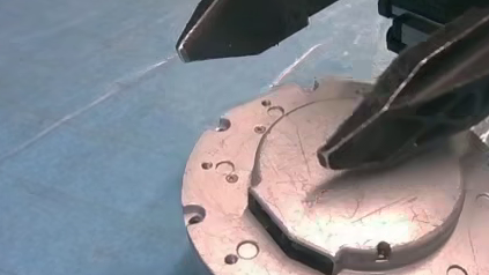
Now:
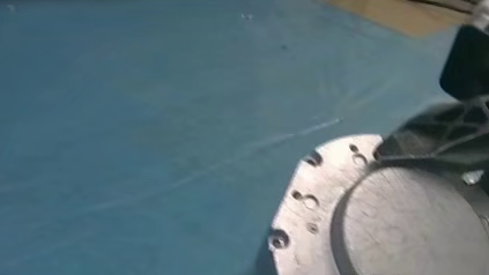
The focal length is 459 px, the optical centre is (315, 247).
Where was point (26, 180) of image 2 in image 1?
out of view
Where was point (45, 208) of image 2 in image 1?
out of view
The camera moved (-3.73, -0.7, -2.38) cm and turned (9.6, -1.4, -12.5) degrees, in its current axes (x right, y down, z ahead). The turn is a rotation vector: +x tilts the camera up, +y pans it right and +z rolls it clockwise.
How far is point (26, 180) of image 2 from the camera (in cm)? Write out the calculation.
Same point in image 1: out of view, so can't triangulate
Depth: about 21.4 cm
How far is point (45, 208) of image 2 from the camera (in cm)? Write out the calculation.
Same point in image 1: out of view, so can't triangulate
Depth: about 20.3 cm
